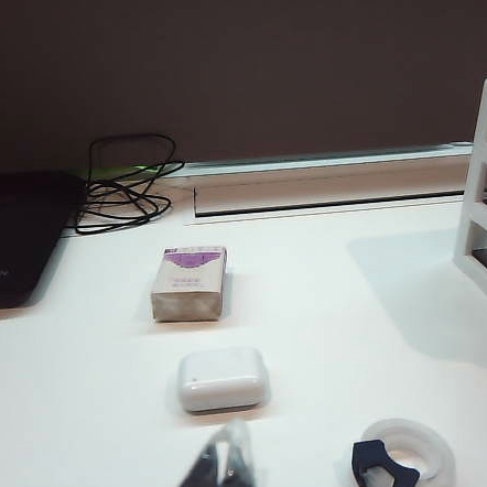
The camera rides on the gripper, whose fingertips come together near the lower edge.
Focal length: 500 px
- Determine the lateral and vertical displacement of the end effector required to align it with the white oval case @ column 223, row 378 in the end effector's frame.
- 22 mm to the left; 128 mm down
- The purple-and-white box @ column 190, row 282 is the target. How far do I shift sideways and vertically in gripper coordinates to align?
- 56 mm to the left; 119 mm down
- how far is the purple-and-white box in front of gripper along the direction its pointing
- 266 mm
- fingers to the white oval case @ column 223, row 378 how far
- 212 mm
